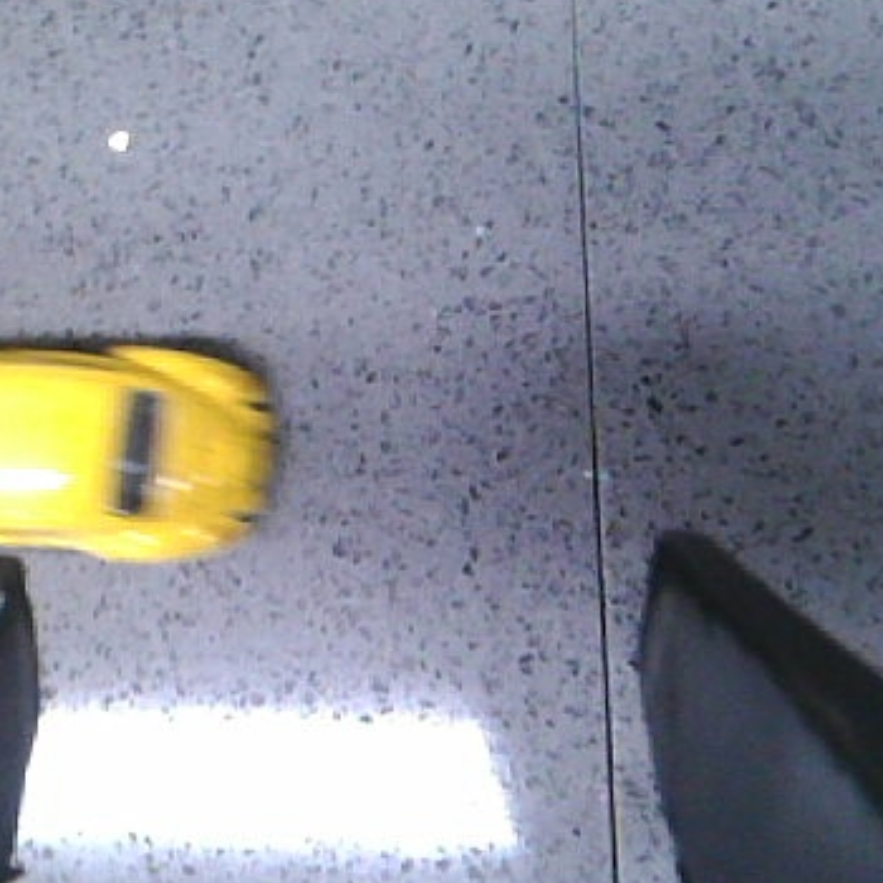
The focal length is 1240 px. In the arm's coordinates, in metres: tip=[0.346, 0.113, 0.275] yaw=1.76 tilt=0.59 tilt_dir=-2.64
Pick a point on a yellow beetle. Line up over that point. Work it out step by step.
Yellow beetle: at (129, 452)
Going straight down, the gripper lands at: (513, 587)
Gap right in the picture ≈ -0.075 m
Gap up in the picture ≈ 0.029 m
Picture right, in the arm's axes = (cos(yaw), sin(yaw)) = (cos(1.76), sin(1.76)) = (-0.188, 0.982)
Picture up, in the arm's axes = (-sin(yaw), cos(yaw)) = (-0.982, -0.188)
Move = gap right × picture right + gap up × picture up = -0.075 × (-0.188, 0.982) + 0.029 × (-0.982, -0.188) = (-0.014, -0.079) m
New position = tip + move = (0.346, 0.113) + (-0.014, -0.079) = (0.332, 0.034) m
Distance to move = √((-0.014)² + (-0.079)²) = 0.080 m
Lined up before moving (within 0.02 m)? 0.080 ≥ 0.02, so no
